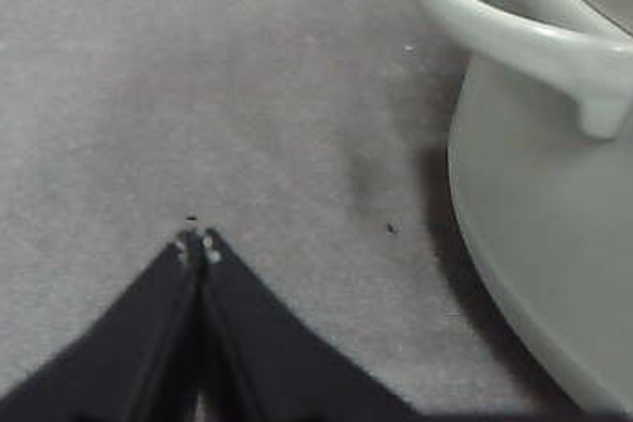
Measured along the approach axis, the fingertips are short of the steamer at x=619, y=199 by 5.7 cm.
To be in line with the steamer at x=619, y=199, the fingertips should slide 9.8 cm right.
